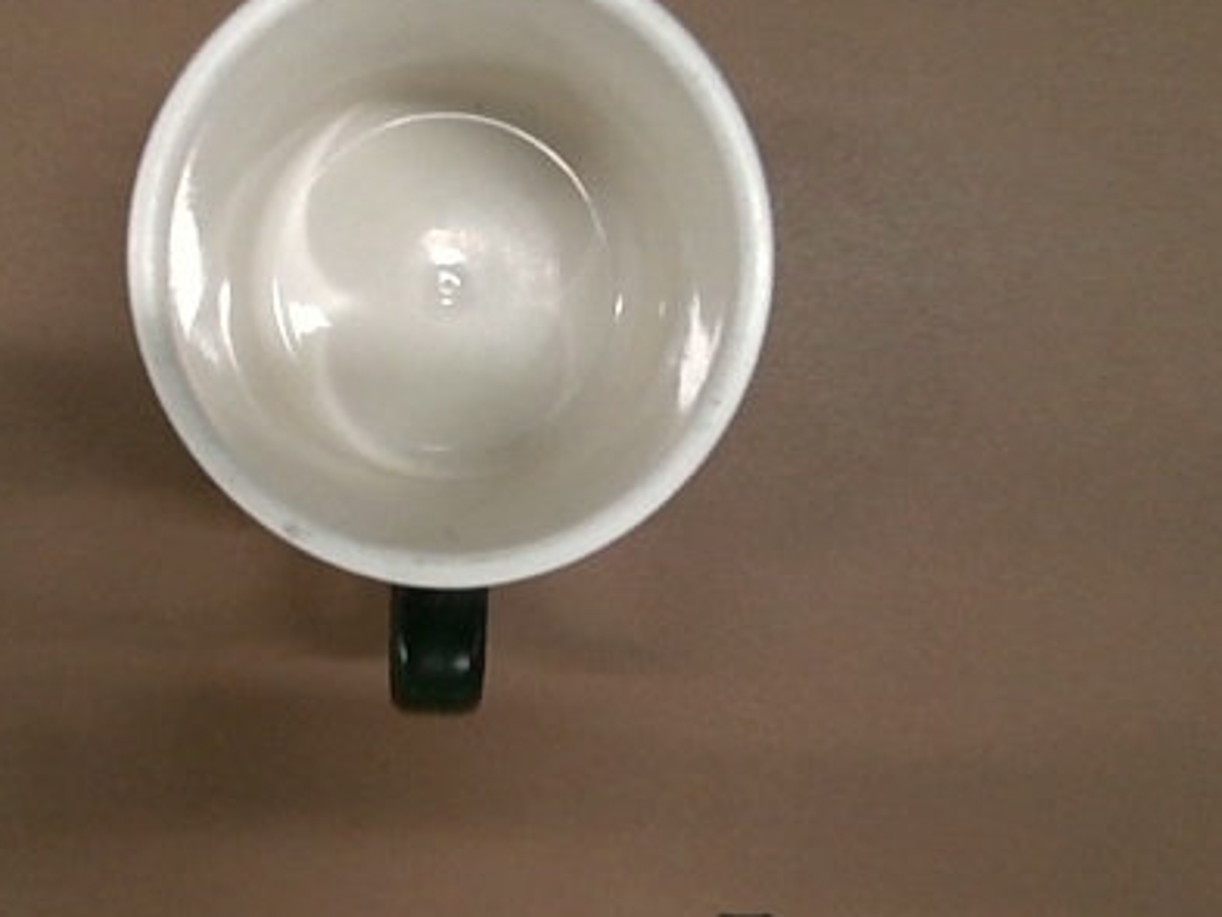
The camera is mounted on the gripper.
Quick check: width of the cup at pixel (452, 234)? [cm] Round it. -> 9 centimetres.
